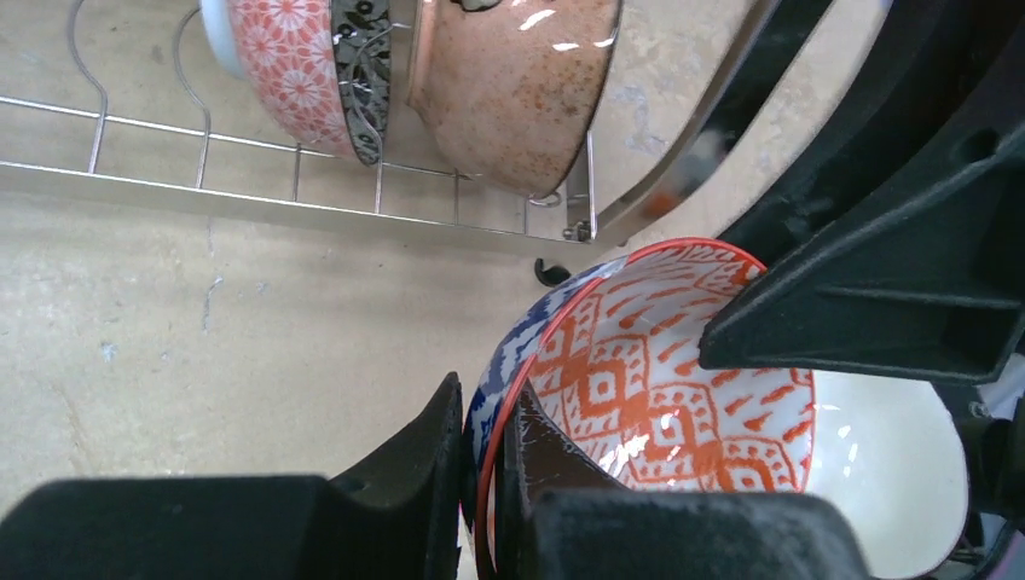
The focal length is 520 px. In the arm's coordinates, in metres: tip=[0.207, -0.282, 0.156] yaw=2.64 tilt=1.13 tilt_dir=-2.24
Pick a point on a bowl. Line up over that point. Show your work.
Bowl: at (510, 59)
Going straight down, the gripper lands at: (493, 382)
Gap right in the picture ≈ 0.004 m
Gap up in the picture ≈ 0.112 m
Picture right, in the arm's axes = (cos(yaw), sin(yaw)) = (cos(2.64), sin(2.64)) = (-0.877, 0.481)
Picture up, in the arm's axes = (-sin(yaw), cos(yaw)) = (-0.481, -0.877)
Move = gap right * picture right + gap up * picture up = 0.004 * (-0.877, 0.481) + 0.112 * (-0.481, -0.877) = (-0.057, -0.096) m
Goal = tip + move = (0.207, -0.282) + (-0.057, -0.096) = (0.150, -0.378) m
Length of the move = sqrt((-0.057)^2 + (-0.096)^2) = 0.112 m
Lined up to begin with (within 0.02 m)? 0.112 >= 0.02, so no
